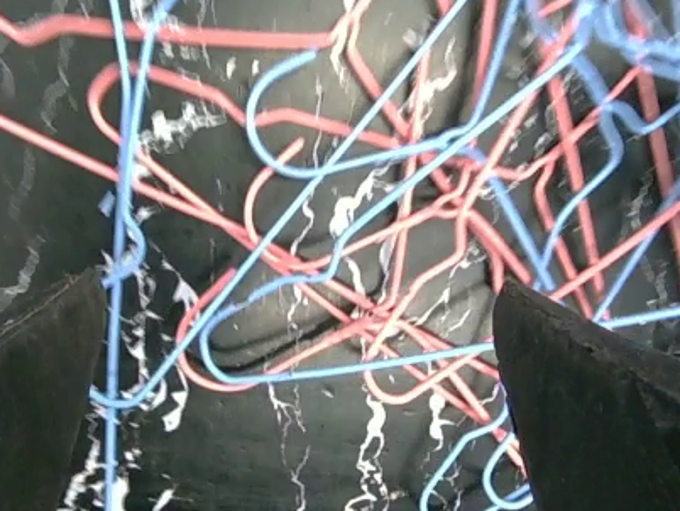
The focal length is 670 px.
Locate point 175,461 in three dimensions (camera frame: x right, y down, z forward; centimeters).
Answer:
(-8.5, 10.5, 34.5)

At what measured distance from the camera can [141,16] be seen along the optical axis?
0.302 metres

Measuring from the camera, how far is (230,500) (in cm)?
35.4

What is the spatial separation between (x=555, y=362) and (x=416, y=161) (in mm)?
231

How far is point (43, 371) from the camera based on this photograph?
114mm

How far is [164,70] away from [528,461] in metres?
0.250

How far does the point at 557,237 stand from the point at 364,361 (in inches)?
4.71

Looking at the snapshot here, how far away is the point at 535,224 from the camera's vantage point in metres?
0.351

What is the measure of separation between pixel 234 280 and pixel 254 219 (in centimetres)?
3.2

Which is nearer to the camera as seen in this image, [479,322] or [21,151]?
[21,151]

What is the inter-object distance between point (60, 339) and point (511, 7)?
0.271m

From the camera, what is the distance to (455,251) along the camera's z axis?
1.141ft

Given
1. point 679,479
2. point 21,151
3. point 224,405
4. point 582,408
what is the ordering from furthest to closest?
1. point 224,405
2. point 21,151
3. point 582,408
4. point 679,479

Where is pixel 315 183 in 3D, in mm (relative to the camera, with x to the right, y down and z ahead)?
(-12, -36, 330)

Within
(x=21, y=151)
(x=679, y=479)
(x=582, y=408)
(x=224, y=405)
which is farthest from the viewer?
(x=224, y=405)

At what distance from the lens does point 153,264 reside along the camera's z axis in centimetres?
32.5

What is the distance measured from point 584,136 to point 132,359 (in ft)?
0.844

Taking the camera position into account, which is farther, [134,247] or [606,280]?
[606,280]

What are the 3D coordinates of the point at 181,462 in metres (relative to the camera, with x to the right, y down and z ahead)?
(-0.082, 0.106, 0.345)

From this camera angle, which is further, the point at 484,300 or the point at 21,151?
the point at 484,300

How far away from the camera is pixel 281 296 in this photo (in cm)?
33.8

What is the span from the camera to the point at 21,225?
311 mm

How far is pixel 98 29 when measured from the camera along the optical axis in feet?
0.984
